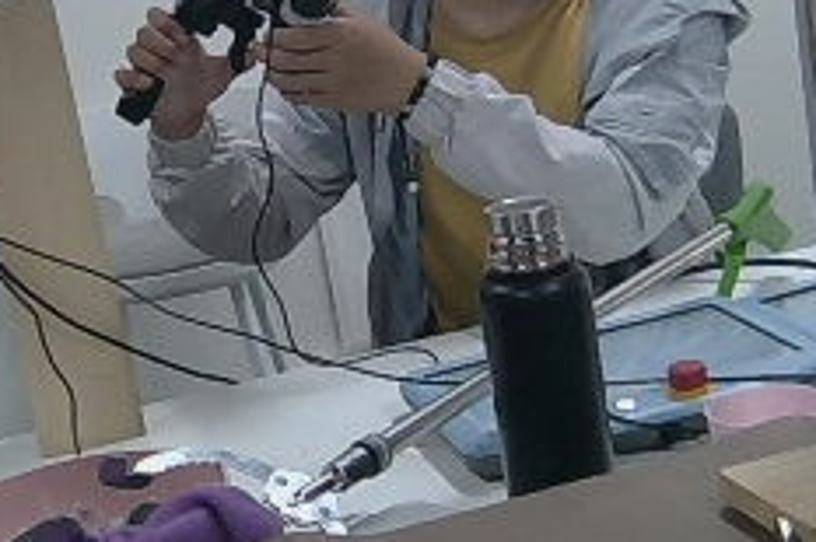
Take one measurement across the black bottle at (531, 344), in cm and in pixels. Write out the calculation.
Real size ≈ 6.8 cm
Endpoints: (487, 351), (597, 335)
Size in the image = √((597 - 487)² + (351 - 335)²) = 111 px
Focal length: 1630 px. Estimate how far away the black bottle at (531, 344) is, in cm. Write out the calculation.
Depth = focal length · real size / size in the image = 1630 · 6.8 / 111 = 99.9 cm
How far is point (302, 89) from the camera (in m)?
1.457
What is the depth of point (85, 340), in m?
1.401
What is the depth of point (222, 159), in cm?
171.7
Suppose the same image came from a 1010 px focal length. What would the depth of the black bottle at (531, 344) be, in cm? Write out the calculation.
Depth = focal length · real size / size in the image = 1010 · 6.8 / 111 = 61.9 cm
